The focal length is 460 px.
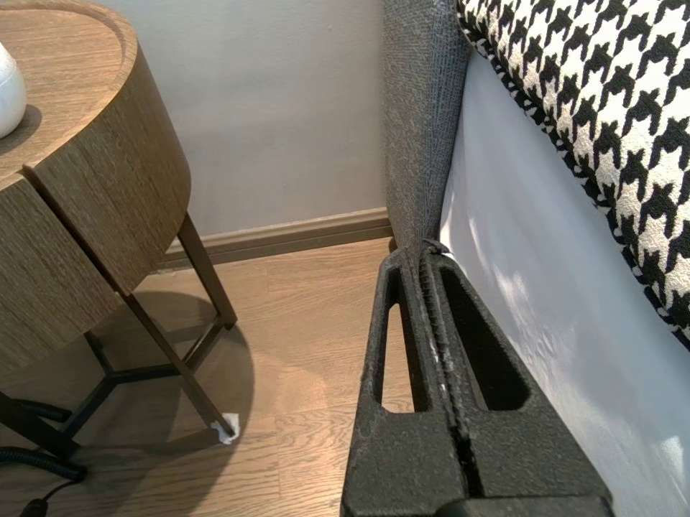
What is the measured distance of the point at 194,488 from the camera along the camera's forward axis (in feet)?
2.378

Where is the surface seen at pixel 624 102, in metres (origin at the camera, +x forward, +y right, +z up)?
(0.244, 0.146, 0.082)

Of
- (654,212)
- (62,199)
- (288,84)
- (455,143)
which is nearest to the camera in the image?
(654,212)

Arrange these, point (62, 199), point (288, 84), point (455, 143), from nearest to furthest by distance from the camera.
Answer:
point (62, 199)
point (455, 143)
point (288, 84)

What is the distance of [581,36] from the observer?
10.19 inches

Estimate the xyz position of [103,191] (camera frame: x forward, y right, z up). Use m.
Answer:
(0.389, -0.205, 0.057)

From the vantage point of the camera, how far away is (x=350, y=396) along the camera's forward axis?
31.94 inches

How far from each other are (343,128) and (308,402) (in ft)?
1.599

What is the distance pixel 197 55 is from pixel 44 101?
33.8 centimetres

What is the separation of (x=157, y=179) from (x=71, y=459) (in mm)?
598

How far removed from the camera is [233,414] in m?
0.800

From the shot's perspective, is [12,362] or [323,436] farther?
[323,436]

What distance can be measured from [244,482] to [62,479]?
31.1cm

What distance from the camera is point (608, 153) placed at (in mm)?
254

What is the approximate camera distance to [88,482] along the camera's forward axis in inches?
29.22

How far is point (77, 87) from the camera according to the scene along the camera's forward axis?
15.68 inches

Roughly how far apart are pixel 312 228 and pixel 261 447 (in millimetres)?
462

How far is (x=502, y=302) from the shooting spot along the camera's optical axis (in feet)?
1.549

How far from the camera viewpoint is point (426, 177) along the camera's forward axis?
578mm

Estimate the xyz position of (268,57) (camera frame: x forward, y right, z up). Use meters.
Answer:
(0.697, -0.116, 0.303)

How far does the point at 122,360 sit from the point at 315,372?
377mm

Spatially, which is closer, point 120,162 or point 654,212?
point 654,212

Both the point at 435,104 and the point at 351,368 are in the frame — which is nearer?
the point at 435,104
